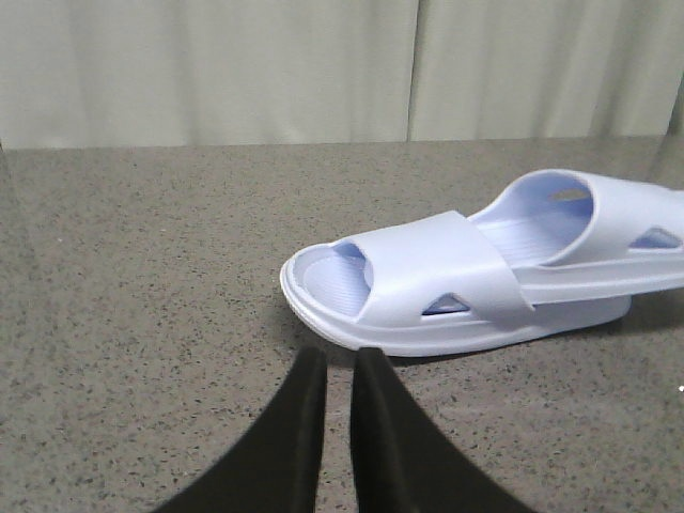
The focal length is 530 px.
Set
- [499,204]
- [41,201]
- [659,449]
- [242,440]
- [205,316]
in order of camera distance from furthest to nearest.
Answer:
[41,201], [499,204], [205,316], [659,449], [242,440]

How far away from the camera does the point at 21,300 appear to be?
33.3cm

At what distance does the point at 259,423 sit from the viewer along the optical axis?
0.266 feet

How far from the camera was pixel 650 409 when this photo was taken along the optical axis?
286 mm

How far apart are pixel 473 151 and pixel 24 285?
1.573 ft

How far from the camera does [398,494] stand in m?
0.065

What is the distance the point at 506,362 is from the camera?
31.0 centimetres

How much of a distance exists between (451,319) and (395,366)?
42 millimetres

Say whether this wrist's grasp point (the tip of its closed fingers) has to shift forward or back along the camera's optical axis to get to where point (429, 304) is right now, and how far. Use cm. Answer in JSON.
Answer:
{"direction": "forward", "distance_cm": 17.2}

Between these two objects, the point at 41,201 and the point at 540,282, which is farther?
the point at 41,201

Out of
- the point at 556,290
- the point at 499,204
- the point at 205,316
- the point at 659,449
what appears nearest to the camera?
the point at 659,449

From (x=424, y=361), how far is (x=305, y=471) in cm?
24.7

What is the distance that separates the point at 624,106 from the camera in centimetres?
71.8

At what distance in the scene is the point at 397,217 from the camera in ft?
1.520

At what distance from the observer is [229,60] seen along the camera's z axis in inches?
21.98

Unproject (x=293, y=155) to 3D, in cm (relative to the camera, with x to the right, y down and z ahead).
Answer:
(-5.4, -8.8, 57.9)

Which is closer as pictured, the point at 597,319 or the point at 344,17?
the point at 597,319

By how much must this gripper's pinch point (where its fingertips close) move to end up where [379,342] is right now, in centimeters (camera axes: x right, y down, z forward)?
(2.1, 2.6, 17.2)

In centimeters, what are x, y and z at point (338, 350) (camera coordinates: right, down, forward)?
(-0.3, 6.8, 31.1)

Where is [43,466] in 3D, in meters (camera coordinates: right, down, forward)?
(-0.132, 0.102, 0.235)

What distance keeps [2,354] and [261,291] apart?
14.9 centimetres

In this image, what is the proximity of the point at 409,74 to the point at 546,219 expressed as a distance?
1.002ft

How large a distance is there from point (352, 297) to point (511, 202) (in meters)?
0.140

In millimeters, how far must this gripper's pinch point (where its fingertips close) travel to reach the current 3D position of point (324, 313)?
166

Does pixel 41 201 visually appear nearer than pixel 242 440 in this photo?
No

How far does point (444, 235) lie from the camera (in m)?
0.321

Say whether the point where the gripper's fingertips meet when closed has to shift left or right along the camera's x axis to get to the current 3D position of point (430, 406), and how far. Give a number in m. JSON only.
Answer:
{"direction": "right", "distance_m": 0.046}
